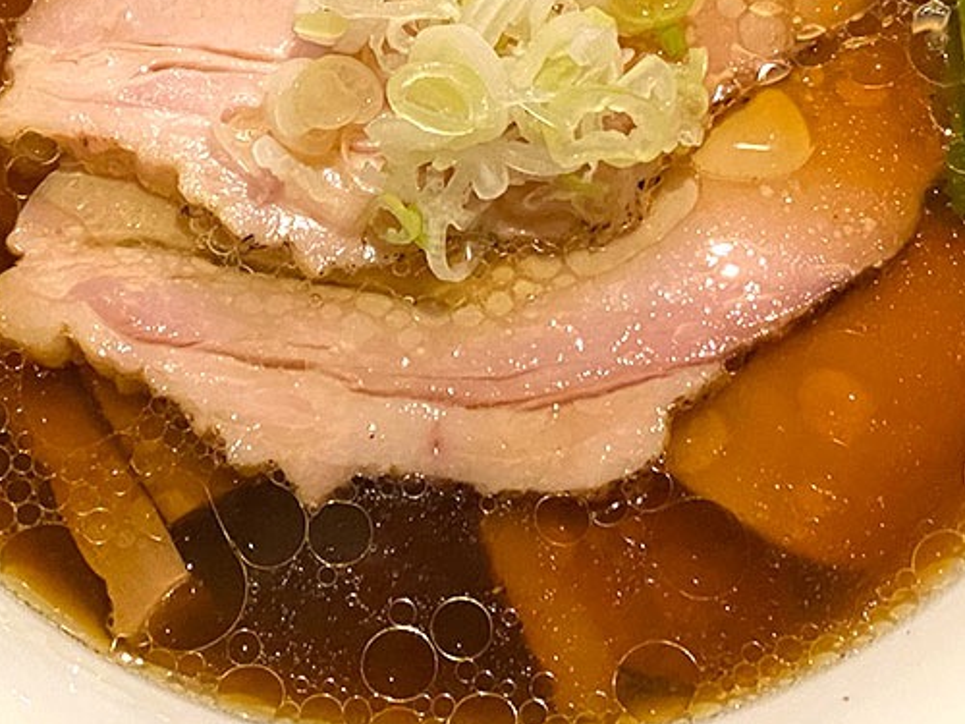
The range from the camera to the sliced chashu pork seen at [504, 327] is 0.247 m.
Looking through the camera, the point at [305, 253] is about 0.245 m away.
The range from the camera to the point at [469, 255] is 0.247 m.
Measured from the camera, the point at [674, 392] is 0.244 m away.
The range from the camera to the point at [425, 358] is 0.245 m.
The Euclidean distance from the sliced chashu pork seen at [504, 327] to the point at [469, 255] measures 0.009 m.
